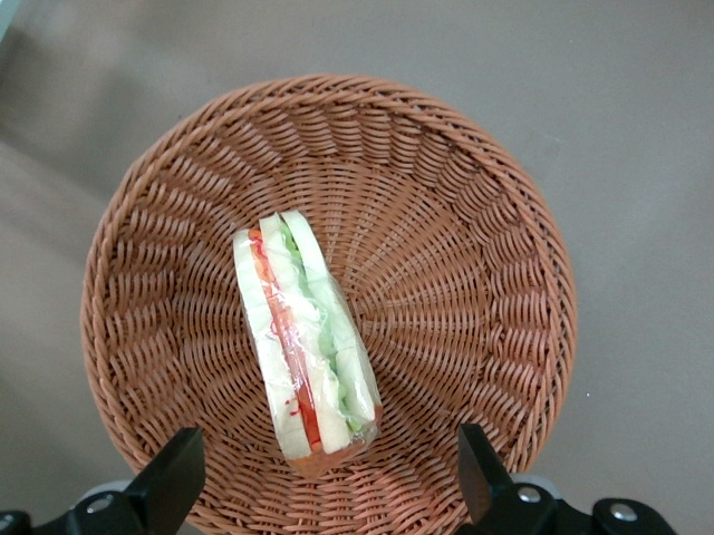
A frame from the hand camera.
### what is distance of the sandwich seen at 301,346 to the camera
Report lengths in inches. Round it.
about 8 inches

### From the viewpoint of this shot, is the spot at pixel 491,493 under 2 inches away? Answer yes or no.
no

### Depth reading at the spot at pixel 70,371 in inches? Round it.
about 12 inches

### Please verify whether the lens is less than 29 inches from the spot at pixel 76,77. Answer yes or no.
yes

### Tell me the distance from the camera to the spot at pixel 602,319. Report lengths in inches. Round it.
about 12 inches

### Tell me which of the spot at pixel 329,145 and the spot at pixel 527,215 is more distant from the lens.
the spot at pixel 329,145

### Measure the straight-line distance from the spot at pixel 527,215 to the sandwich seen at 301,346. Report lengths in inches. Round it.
about 6 inches

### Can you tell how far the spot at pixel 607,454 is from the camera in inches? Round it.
about 12 inches

